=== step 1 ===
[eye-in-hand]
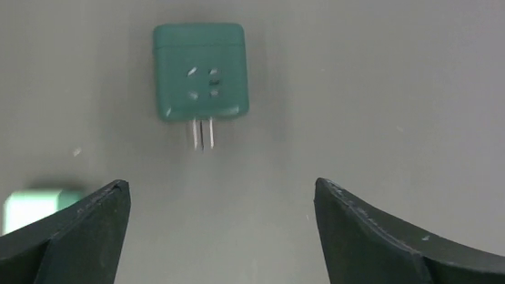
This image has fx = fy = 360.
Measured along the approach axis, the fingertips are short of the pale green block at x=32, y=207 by 3.2 cm.
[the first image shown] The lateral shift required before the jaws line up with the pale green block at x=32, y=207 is 12.1 cm to the left.
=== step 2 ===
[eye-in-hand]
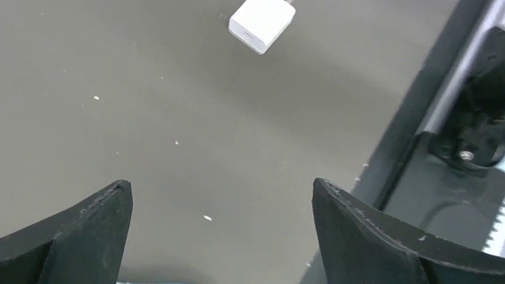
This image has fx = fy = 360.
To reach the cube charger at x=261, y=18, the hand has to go right.
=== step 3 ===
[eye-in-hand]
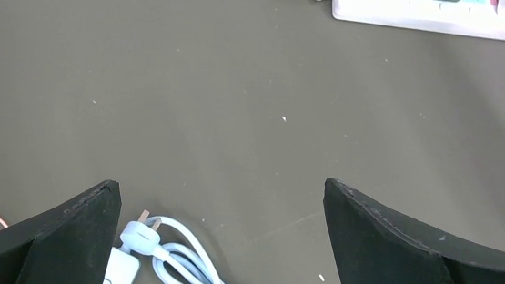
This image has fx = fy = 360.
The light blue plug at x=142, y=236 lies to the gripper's left.
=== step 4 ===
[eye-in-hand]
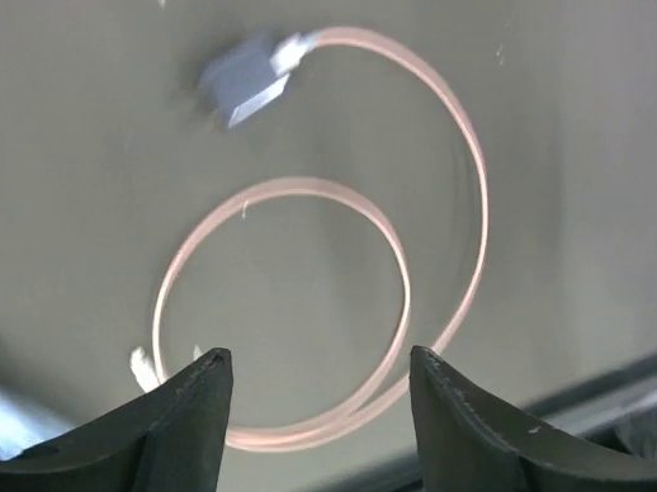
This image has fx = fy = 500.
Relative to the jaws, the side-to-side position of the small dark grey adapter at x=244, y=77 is 3.9 cm to the left.
